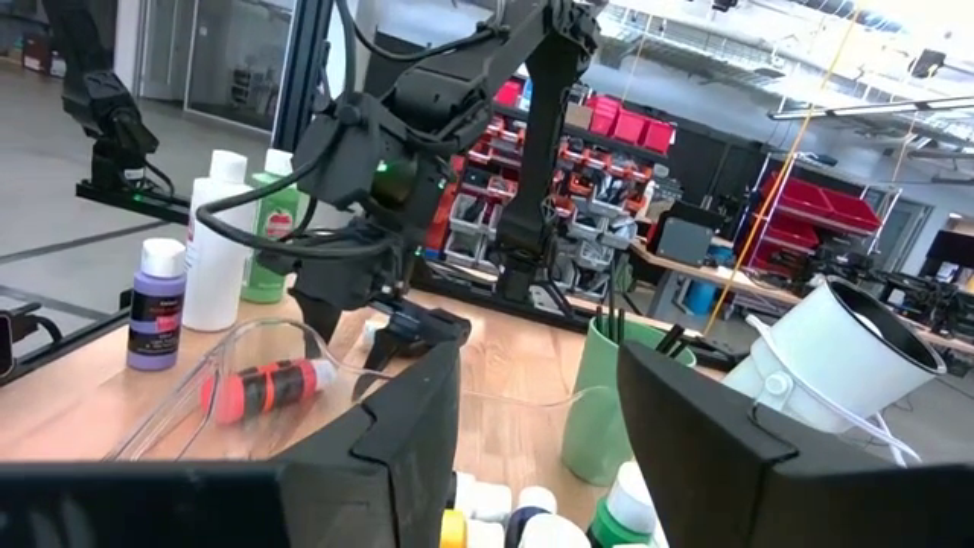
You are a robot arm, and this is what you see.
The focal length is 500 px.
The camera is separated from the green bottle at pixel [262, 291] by 52.6 centimetres.
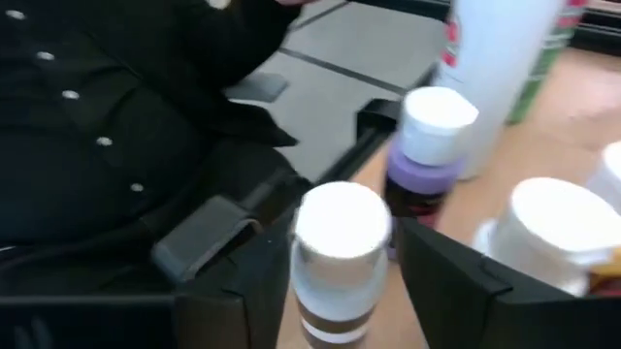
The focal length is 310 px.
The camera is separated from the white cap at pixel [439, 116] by 11.9 centimetres.
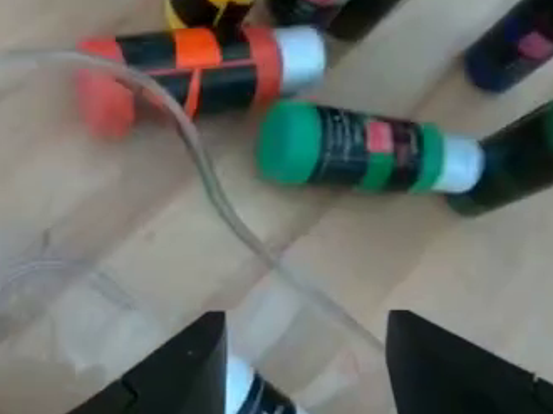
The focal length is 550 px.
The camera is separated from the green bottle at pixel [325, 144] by 21.7 centimetres.
